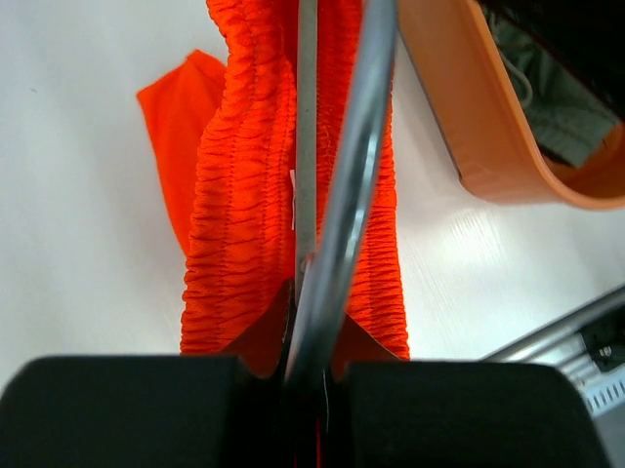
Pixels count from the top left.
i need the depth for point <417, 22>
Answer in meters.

approx. 0.417 m

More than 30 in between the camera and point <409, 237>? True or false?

false

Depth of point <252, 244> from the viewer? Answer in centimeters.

approx. 17.3 cm

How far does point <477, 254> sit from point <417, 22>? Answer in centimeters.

approx. 28.8 cm

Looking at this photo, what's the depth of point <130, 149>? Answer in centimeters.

approx. 43.6 cm

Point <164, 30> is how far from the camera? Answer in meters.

approx. 0.441 m

